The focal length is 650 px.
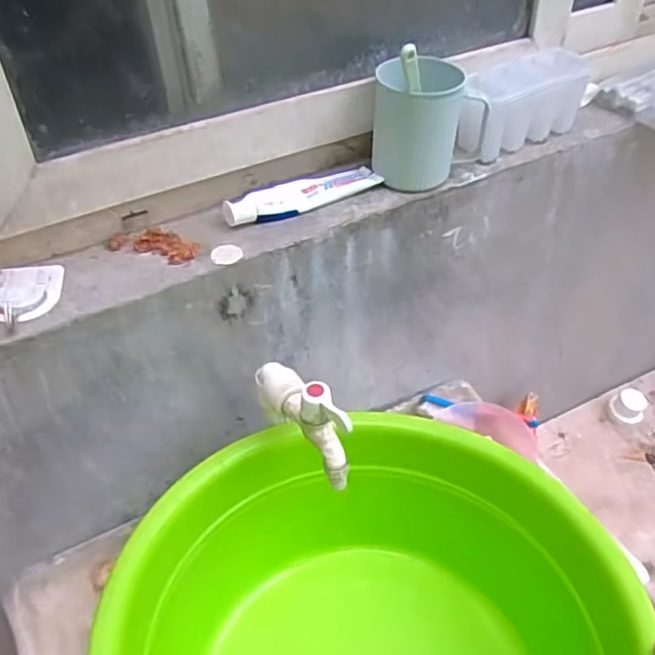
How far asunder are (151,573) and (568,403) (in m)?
0.812

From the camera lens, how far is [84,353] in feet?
1.816

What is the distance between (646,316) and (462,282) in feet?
1.684

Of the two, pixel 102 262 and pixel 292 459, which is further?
pixel 292 459

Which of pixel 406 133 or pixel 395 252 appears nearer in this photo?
pixel 406 133

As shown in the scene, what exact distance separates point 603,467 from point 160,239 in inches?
33.10

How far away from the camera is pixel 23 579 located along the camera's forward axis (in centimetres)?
66.2

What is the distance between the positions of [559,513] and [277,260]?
1.115 feet

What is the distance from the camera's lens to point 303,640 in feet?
2.140

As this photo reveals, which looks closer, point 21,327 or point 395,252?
point 21,327

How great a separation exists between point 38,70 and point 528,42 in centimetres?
51.4

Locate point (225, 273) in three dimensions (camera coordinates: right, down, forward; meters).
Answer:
(-0.092, -0.048, 0.586)

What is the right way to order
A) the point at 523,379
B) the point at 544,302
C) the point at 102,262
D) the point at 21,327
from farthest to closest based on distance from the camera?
the point at 523,379 → the point at 544,302 → the point at 102,262 → the point at 21,327

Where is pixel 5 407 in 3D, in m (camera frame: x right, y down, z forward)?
(-0.270, 0.067, 0.544)

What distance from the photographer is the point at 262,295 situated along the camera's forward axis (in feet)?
2.056

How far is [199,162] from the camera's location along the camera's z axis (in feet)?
1.998

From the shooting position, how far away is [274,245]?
23.89 inches

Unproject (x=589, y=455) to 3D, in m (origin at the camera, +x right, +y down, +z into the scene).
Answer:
(0.439, 0.215, 1.089)

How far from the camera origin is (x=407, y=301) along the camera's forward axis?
0.737m

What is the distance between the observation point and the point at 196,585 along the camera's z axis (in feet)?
2.083

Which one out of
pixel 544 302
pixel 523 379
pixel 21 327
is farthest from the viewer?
pixel 523 379

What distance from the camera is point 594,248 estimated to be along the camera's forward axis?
0.889 m

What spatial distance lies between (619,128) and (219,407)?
56.1 centimetres
